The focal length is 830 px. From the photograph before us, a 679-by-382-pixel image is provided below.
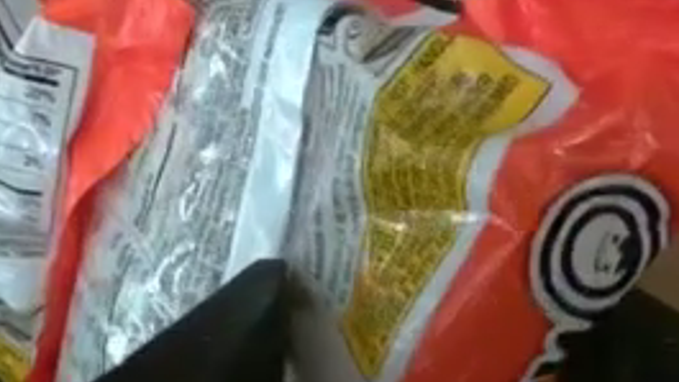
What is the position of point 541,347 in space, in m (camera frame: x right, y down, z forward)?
(0.021, 0.016, 0.088)

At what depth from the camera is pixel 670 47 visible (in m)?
0.082

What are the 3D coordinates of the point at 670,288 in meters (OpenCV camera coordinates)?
(0.049, 0.014, 0.124)

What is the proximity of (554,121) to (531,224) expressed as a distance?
0.011 m

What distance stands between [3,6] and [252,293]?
0.081m

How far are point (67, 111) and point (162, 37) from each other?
0.071 ft

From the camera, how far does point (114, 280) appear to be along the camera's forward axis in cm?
13.0

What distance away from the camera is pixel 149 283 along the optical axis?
0.401 feet

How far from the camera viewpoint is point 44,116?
5.34 inches

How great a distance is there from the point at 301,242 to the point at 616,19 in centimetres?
4.4

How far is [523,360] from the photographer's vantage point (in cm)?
8.8

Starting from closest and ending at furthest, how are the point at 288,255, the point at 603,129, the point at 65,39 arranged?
the point at 603,129
the point at 288,255
the point at 65,39

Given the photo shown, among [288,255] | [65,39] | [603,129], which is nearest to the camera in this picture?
[603,129]

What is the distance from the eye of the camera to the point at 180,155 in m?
0.121

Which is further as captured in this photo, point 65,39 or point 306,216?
point 65,39

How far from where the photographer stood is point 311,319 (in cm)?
9.8

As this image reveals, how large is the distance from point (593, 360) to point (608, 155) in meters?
0.025

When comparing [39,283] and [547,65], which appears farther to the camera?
[39,283]

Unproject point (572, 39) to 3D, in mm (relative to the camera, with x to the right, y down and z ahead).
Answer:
(24, -16, 86)

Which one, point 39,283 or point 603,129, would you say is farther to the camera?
point 39,283

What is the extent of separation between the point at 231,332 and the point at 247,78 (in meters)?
0.041

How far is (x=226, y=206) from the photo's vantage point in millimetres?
112

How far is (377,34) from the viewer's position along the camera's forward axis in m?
0.099
